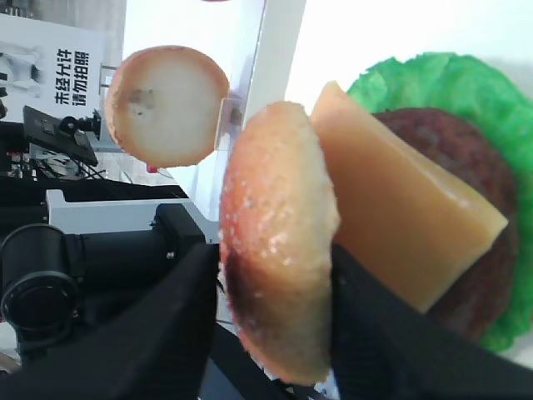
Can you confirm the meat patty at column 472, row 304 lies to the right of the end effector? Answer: yep
